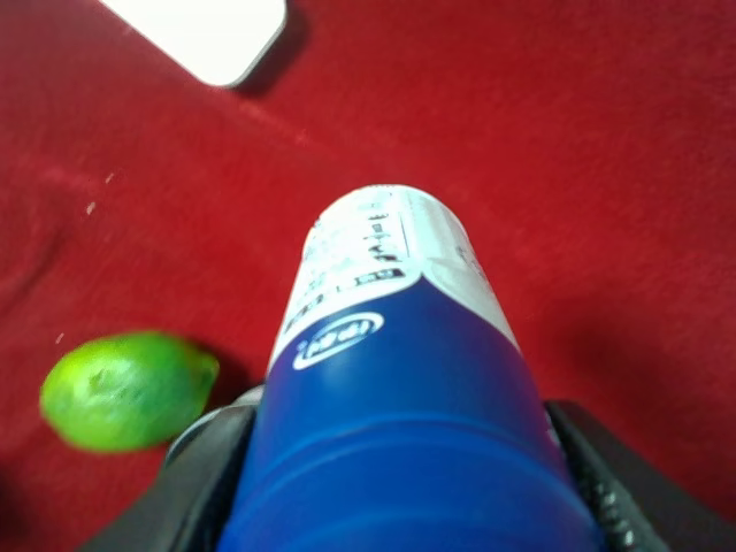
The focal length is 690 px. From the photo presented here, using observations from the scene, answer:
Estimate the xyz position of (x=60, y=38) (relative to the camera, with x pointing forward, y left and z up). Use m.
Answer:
(0.398, 0.174, 0.138)

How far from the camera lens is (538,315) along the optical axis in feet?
1.287

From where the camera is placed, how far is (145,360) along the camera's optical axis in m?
0.350

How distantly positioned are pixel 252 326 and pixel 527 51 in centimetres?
21.9

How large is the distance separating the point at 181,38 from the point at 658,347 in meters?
0.309

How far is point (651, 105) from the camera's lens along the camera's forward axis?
1.264 feet

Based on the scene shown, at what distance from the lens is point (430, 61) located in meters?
0.390

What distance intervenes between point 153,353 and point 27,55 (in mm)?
192

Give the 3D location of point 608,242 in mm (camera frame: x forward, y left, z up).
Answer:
(389, -136, 22)

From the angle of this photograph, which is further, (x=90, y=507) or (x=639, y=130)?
(x=90, y=507)

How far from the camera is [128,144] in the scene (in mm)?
400

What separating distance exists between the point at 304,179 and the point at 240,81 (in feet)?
0.215

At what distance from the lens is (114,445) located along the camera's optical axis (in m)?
0.352

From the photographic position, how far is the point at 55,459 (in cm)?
41.2

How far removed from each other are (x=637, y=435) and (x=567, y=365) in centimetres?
5.5

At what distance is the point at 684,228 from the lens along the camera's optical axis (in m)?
0.387

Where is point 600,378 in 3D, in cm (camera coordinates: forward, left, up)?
(39.2, -13.2, -5.5)

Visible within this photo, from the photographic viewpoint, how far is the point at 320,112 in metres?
0.393

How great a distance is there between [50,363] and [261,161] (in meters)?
0.172
